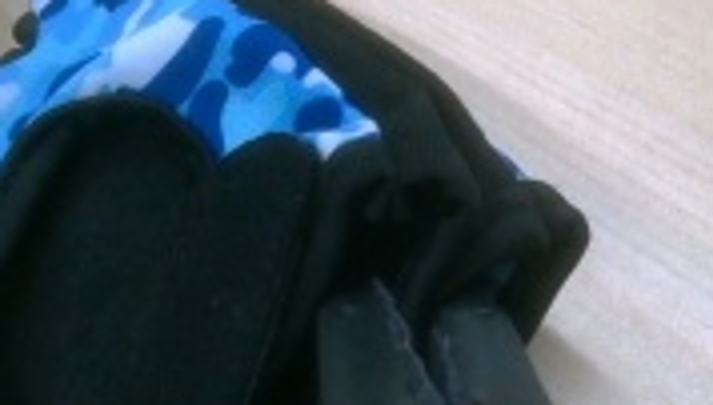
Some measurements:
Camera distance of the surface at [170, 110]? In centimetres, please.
The surface at [170, 110] sits about 10.3 centimetres away.
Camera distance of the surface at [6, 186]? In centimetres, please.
The surface at [6, 186] sits about 10.0 centimetres away.
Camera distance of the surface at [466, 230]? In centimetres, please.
The surface at [466, 230] sits about 9.4 centimetres away.
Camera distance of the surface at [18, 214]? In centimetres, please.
The surface at [18, 214] sits about 9.9 centimetres away.
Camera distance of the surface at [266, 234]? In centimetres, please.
The surface at [266, 234] sits about 9.2 centimetres away.
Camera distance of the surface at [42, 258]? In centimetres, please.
The surface at [42, 258] sits about 10.0 centimetres away.
